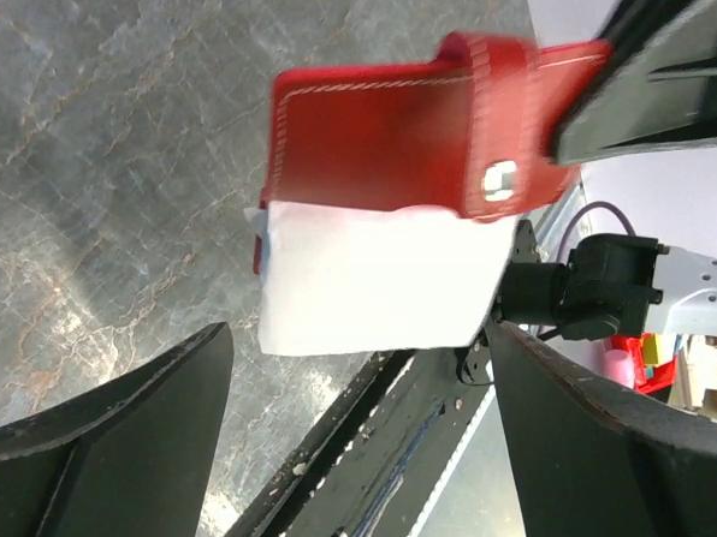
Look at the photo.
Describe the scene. A red leather item with pale stitching and a metal snap is held up, with a white sheet of paper or tissue sticking out of it. Below is a grey, marble-patterned surface with a worn dark edge, and dark gripper fingers reach in from the bottom corners. Another robot arm and some colourful items are visible on the right.
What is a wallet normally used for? Holding cards and money
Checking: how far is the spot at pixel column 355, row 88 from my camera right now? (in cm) 12.2
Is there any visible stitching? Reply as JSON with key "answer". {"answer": "yes"}
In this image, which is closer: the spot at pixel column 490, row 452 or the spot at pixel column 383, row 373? spot at pixel column 383, row 373
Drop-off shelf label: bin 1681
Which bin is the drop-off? Bin 1681
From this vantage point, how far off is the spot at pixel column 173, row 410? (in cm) 10.4
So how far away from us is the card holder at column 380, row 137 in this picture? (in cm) 13.4
